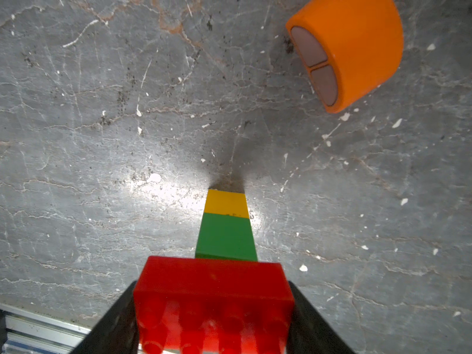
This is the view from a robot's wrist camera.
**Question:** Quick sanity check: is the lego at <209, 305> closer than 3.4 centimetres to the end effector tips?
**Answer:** yes

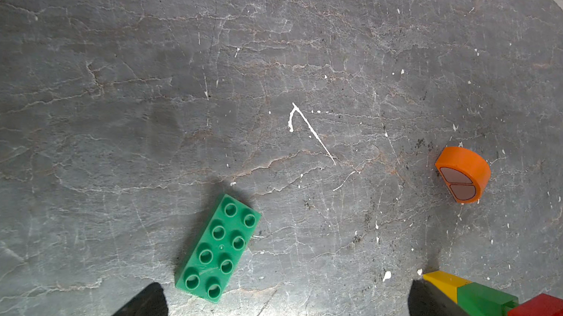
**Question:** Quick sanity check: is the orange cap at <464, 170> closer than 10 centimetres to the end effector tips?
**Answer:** no

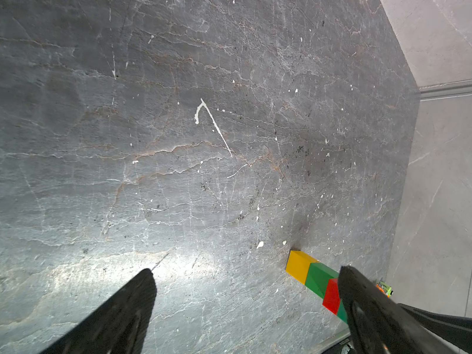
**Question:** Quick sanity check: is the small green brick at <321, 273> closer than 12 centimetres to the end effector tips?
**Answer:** no

